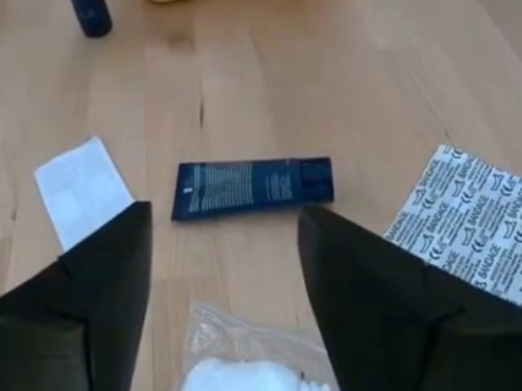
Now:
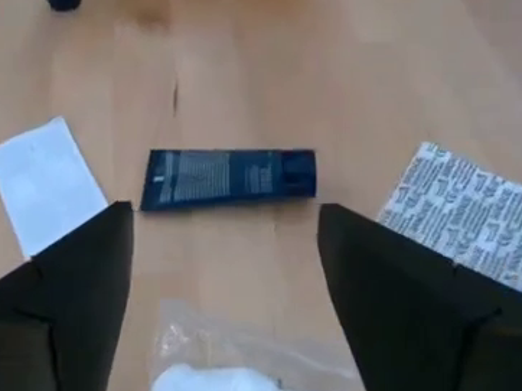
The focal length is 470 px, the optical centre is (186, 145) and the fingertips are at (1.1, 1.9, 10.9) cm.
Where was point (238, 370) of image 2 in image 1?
[264, 363]
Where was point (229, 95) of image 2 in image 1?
[252, 108]
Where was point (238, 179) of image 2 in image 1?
[260, 188]
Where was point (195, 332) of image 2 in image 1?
[224, 330]
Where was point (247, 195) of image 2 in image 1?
[269, 202]
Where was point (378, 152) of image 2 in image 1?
[395, 156]
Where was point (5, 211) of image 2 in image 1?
[52, 225]
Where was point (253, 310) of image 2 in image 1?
[277, 309]
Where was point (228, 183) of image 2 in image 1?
[251, 192]
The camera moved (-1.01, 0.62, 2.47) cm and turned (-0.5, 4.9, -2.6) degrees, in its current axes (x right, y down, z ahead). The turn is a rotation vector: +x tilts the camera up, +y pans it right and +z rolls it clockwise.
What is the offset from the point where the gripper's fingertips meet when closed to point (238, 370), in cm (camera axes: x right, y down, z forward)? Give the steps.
In image 1: (264, 363)
Lens distortion: small
Corrected for the turn = (264, 363) rotated by (0.5, -4.9, 2.6) degrees = (213, 358)
Disparity in x = 213 - 238 = -25 px
Pixels from centre = 213 - 186 = 27 px
Depth = (focal length * move right - pixels from centre * move ahead) / disparity = (470 * (-1.01) - 27 * 2.47) / (-25) = (-474.7 - 66.69) / (-25) = -541.39 / (-25) = 21.7 cm
Right of the camera = (x - centre x) * depth / focal length = (238 - 186) * 21.7 / 470 = 2.4 cm
Down from the camera = (y - centre y) * depth / focal length = (370 - 145) * 21.7 / 470 = 10.4 cm
Offset = (right, down, depth) - fingertips = (2.4, 10.4, 21.7) - (1.1, 1.9, 10.9) = (1.3, 8.5, 10.8) cm
Would closing now pinch that exact spot? no
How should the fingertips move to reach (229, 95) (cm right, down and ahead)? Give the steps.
In image 1: (252, 108)
Lens distortion: small
Corrected for the turn = (252, 108) rotated by (0.5, -4.9, 2.6) degrees = (213, 106)
Disparity in x = 213 - 229 = -16 px
Pixels from centre = 213 - 186 = 27 px
Depth = (focal length * move right - pixels from centre * move ahead) / disparity = (470 * (-1.01) - 27 * 2.47) / (-16) = (-474.7 - 66.69) / (-16) = -541.39 / (-16) = 33.8 cm
Right of the camera = (x - centre x) * depth / focal length = (229 - 186) * 33.8 / 470 = 3.1 cm
Down from the camera = (y - centre y) * depth / focal length = (95 - 145) * 33.8 / 470 = -3.6 cm
Offset = (right, down, depth) - fingertips = (3.1, -3.6, 33.8) - (1.1, 1.9, 10.9) = (2.0, -5.5, 22.9) cm
Would closing now pinch that exact spot? no
